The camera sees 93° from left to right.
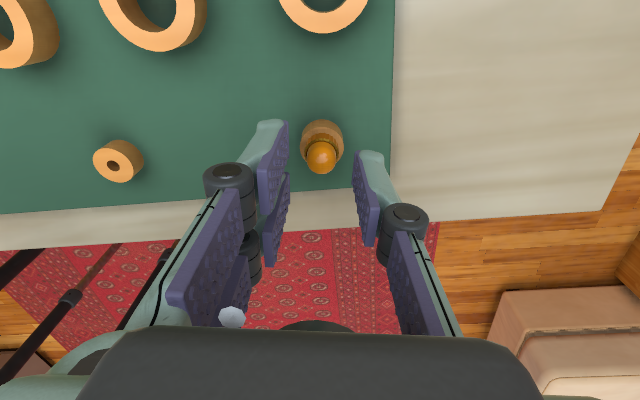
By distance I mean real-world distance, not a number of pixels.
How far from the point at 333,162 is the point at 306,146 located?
0.058 feet

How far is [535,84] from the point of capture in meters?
0.164

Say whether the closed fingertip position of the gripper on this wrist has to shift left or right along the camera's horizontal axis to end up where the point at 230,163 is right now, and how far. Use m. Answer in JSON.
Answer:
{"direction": "left", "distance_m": 0.029}

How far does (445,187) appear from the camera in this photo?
0.660ft

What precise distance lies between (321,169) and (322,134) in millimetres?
21

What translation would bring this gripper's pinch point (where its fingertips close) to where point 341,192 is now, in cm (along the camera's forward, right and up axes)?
(7.2, 1.4, -0.2)

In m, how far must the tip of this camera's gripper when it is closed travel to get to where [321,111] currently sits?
0.054

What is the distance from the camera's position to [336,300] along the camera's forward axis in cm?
148.9

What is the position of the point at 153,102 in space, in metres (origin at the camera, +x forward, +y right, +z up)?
(0.165, -0.091, 0.053)

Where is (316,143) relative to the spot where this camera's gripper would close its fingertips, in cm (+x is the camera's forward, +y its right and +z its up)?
(2.0, -0.2, 2.2)

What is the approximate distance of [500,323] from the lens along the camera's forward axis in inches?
55.36

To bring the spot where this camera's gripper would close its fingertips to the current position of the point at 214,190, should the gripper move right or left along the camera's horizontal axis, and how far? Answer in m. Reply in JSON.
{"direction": "left", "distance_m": 0.031}

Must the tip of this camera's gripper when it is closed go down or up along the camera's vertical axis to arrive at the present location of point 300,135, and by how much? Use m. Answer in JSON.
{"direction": "up", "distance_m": 0.030}

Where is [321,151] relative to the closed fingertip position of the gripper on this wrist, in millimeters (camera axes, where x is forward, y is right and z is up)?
(15, 0, 17)

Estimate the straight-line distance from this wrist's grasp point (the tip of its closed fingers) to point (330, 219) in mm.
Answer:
88

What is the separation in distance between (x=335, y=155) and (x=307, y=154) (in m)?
0.014

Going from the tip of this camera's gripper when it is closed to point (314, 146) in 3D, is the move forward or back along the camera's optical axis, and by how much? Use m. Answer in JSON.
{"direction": "forward", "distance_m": 0.019}

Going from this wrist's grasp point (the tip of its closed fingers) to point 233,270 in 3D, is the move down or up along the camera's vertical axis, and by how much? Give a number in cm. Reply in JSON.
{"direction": "down", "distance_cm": 2.9}

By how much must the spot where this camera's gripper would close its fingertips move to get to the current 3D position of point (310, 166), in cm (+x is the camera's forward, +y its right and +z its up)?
(1.9, -0.5, 1.0)

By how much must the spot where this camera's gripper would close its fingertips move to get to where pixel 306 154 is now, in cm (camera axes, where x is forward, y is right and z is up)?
(2.5, -0.7, 1.7)
